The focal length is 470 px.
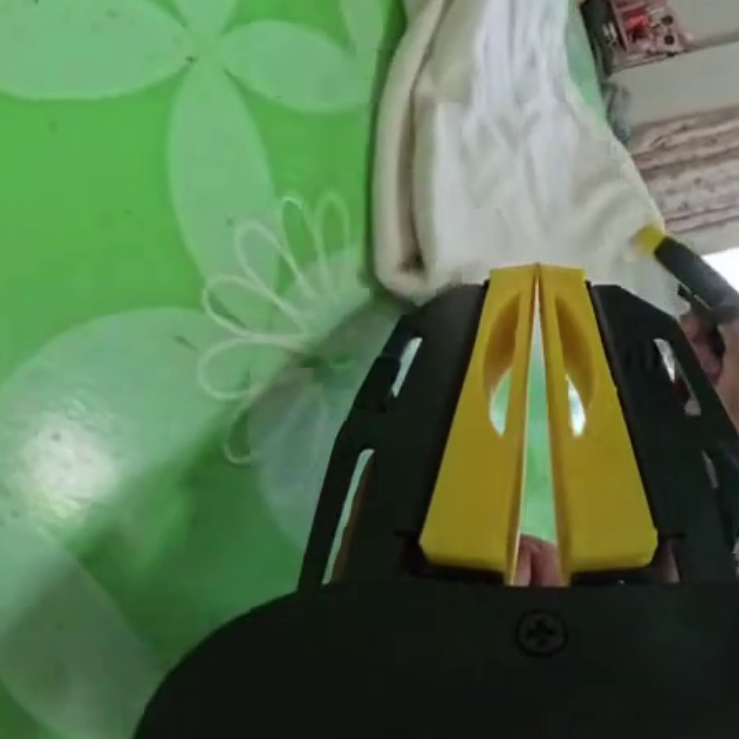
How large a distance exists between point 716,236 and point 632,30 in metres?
1.060

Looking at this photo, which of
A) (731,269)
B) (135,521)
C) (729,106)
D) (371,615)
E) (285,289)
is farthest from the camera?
(731,269)

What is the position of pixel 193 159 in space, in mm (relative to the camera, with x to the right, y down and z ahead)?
(-49, -51, 112)

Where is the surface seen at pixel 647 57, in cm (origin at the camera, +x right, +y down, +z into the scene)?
(113.8, -134.9, 144.3)

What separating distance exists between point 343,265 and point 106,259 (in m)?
0.079

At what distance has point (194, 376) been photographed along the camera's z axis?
114 mm

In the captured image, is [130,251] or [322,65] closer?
[130,251]

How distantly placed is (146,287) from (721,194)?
7.050ft

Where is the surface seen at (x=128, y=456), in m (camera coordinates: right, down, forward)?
(-0.054, 0.020, 0.099)

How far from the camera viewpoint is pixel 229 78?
4.60 inches

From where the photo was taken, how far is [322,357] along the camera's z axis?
0.147 m

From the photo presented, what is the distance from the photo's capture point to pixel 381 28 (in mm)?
172

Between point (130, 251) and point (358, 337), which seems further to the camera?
point (358, 337)

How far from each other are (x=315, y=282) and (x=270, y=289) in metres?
0.018

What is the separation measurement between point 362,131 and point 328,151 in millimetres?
23

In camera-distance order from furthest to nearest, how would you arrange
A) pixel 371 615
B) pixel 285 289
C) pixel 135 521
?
pixel 285 289 > pixel 135 521 > pixel 371 615

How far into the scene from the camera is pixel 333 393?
0.150 m

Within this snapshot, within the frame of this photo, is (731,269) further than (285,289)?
Yes

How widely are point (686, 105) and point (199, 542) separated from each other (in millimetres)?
2246

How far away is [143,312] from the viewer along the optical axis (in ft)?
0.340

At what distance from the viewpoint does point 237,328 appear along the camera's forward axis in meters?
0.124

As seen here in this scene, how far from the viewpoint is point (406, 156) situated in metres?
0.171

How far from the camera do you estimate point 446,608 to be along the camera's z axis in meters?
0.055
